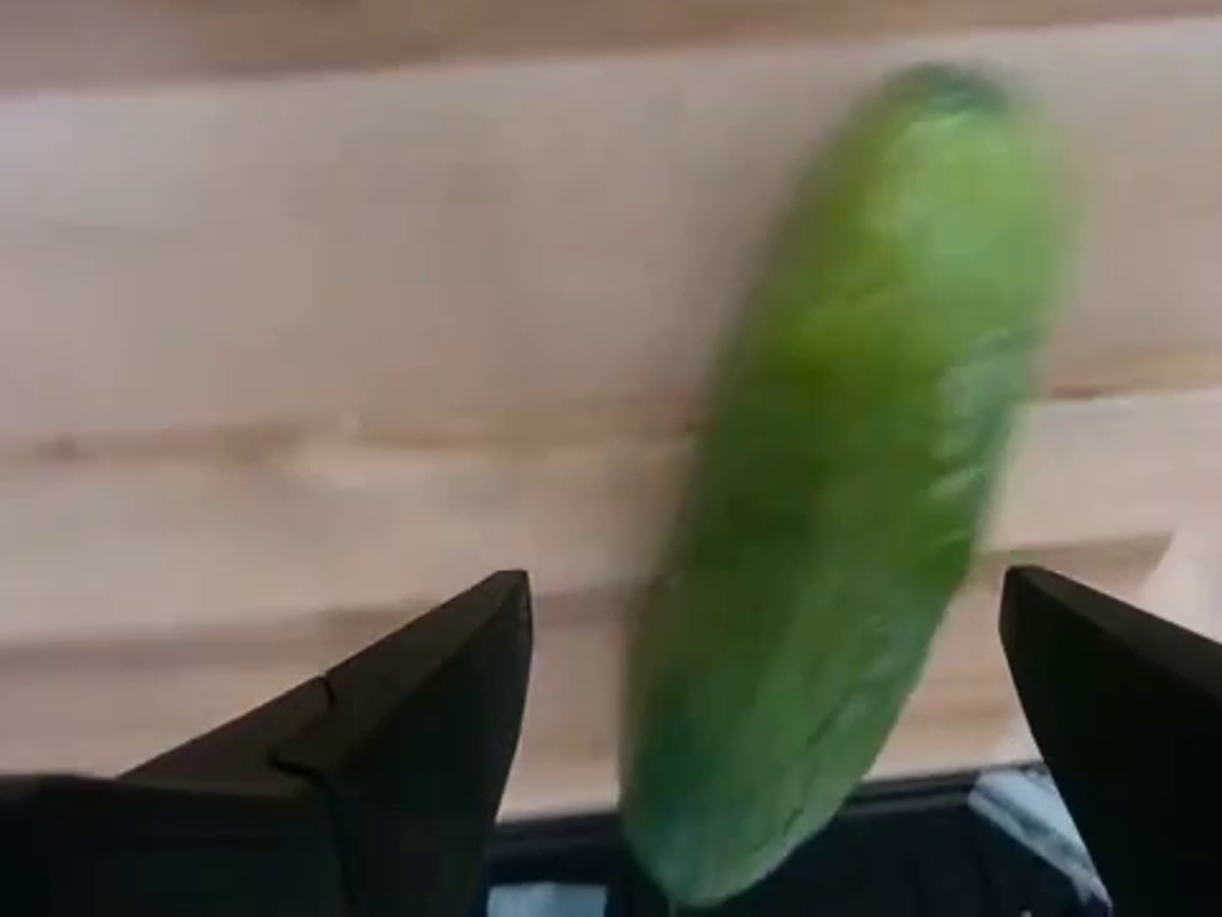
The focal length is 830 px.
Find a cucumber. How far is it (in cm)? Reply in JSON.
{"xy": [874, 390], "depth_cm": 9.6}
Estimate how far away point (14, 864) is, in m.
0.04
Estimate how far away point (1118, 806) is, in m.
0.08
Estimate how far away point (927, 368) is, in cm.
9.4
